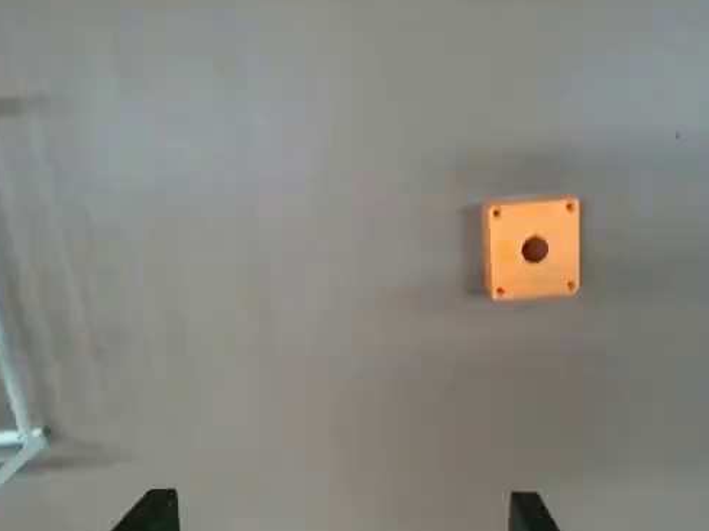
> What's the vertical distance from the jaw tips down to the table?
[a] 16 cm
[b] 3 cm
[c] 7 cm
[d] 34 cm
[d]
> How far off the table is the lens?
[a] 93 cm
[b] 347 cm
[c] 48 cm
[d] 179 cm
[c]
